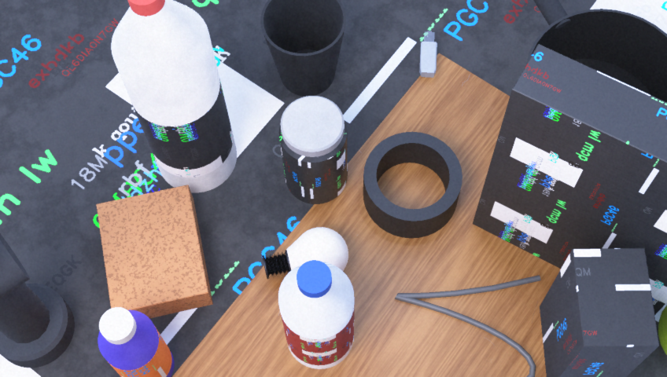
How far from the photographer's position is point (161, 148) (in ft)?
3.245

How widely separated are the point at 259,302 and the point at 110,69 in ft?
1.105

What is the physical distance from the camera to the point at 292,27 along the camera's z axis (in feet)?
3.641

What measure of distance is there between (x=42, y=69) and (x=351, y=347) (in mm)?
487

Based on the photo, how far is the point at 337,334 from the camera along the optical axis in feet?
2.946

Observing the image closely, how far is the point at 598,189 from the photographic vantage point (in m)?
0.856

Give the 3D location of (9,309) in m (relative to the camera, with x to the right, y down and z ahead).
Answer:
(-0.292, 0.110, 0.894)

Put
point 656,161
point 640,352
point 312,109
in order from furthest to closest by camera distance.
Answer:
point 312,109 → point 640,352 → point 656,161

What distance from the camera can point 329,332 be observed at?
0.882m

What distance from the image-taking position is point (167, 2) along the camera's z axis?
2.755 ft

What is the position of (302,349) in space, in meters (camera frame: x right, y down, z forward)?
(-0.029, 0.153, 0.940)

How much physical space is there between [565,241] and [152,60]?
1.423 ft

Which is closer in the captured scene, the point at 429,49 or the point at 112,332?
the point at 112,332

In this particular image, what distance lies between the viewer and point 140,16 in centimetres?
82.3

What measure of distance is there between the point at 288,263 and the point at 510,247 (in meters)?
0.237

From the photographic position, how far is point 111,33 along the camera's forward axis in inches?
45.89

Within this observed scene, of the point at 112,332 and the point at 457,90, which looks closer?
the point at 112,332
